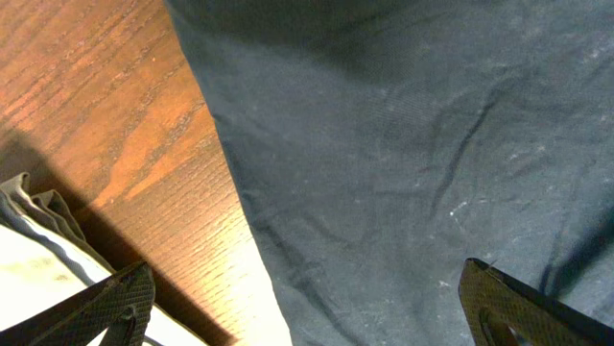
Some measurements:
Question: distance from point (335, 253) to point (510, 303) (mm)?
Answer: 149 millimeters

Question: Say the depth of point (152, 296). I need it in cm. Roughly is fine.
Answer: 10 centimeters

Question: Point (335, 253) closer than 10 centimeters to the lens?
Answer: No

